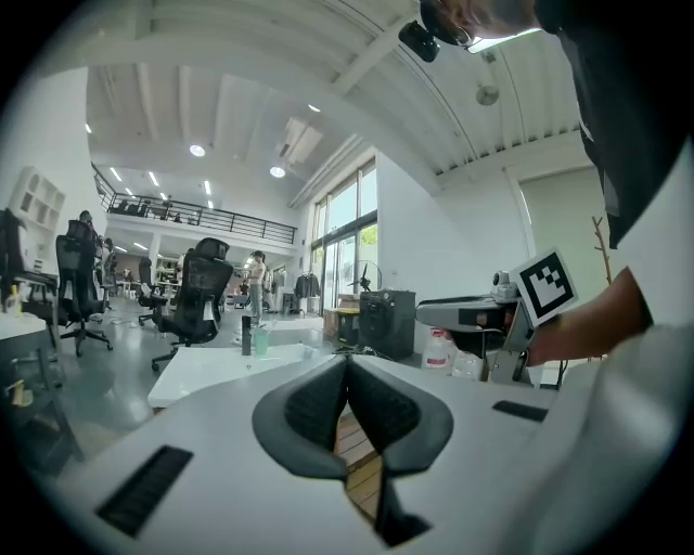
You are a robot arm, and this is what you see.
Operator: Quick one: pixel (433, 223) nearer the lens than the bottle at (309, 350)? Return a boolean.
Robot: False
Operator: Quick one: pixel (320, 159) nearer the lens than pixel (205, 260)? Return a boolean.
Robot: False
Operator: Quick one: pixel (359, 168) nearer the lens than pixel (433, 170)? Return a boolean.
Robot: False
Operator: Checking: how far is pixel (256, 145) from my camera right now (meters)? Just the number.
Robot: 4.4
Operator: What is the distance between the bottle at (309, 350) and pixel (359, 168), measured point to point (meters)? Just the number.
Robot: 5.5
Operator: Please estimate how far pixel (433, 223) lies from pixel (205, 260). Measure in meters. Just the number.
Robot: 3.0
